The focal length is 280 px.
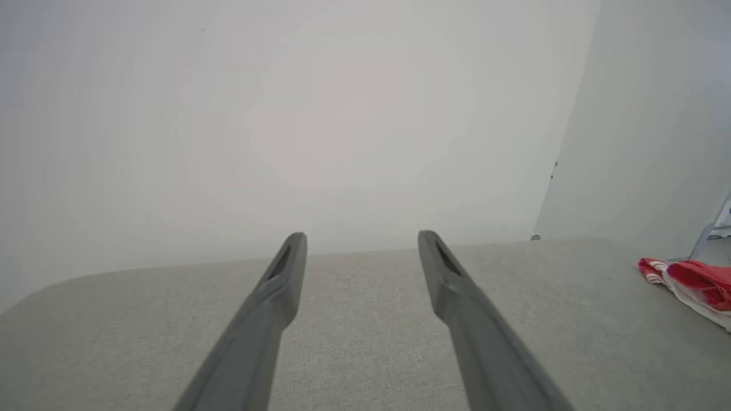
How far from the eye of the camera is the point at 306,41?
47.5cm

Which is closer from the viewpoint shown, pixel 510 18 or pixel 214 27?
pixel 214 27

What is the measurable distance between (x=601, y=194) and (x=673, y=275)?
19.22 inches

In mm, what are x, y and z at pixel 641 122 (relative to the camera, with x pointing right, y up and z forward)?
(750, 202, 741)

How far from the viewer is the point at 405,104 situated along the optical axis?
1.843 ft

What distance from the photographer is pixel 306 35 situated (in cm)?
47.2

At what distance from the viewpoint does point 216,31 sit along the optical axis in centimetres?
43.8

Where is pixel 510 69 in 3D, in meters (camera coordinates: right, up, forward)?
(0.305, 0.268, 0.592)

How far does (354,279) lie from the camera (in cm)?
38.8

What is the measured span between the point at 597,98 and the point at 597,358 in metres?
0.665

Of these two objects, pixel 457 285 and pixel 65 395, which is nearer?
pixel 457 285

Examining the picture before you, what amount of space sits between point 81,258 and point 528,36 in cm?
98.1

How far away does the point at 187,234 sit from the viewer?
539 millimetres

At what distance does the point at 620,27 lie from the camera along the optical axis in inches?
24.30

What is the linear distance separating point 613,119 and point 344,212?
2.435ft

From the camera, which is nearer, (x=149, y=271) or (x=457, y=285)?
(x=457, y=285)

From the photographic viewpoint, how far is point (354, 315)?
1.047 feet

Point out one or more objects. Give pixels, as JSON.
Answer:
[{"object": "garment", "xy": [694, 280]}]
